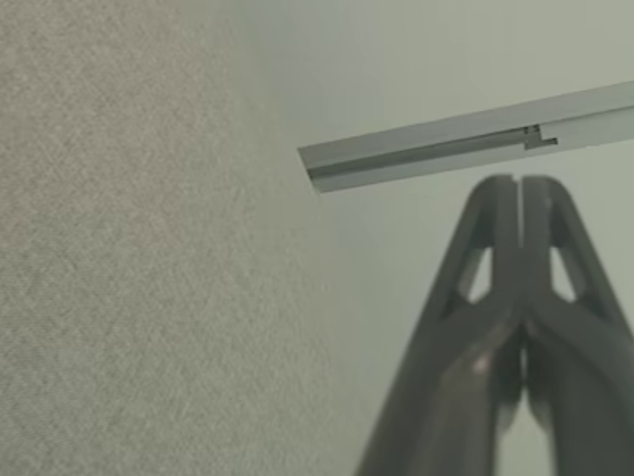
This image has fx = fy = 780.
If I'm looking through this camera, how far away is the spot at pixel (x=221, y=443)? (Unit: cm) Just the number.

32.5

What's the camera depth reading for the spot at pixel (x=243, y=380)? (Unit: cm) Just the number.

34.9

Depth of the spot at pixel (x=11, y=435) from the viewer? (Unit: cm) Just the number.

23.4

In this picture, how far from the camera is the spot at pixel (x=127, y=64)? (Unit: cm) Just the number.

31.5

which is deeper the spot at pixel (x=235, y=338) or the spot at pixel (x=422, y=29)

spot at pixel (x=422, y=29)

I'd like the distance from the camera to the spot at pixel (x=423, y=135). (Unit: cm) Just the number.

79.8

